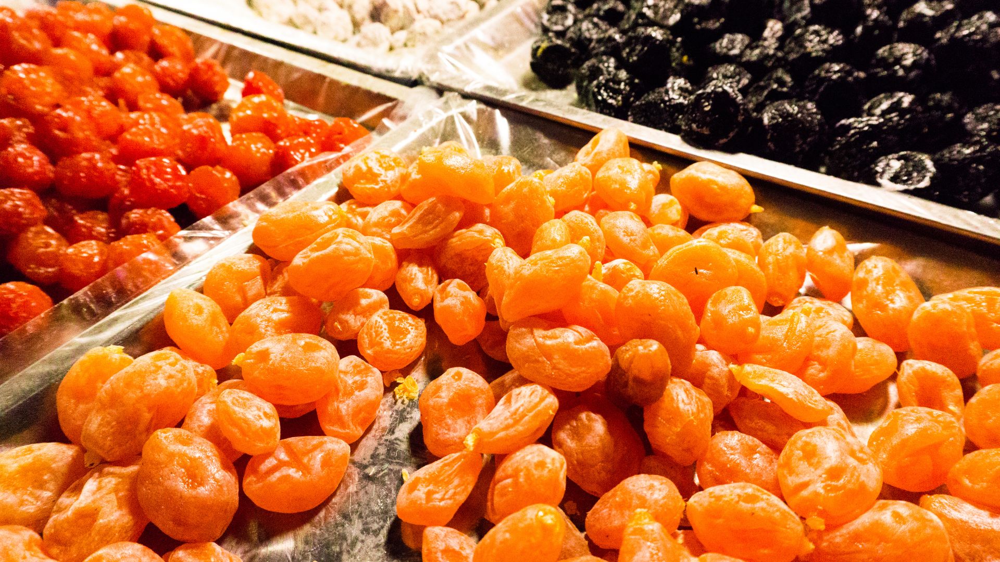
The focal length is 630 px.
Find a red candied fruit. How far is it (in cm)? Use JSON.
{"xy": [88, 175], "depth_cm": 25.6}
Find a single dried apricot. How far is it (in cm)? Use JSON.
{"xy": [186, 485], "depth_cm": 16.7}
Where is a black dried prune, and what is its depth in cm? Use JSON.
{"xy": [714, 116], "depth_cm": 26.7}
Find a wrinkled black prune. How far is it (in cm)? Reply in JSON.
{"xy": [860, 146], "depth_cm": 26.7}
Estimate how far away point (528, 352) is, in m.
0.183
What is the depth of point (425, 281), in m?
0.221
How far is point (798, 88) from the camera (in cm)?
29.6
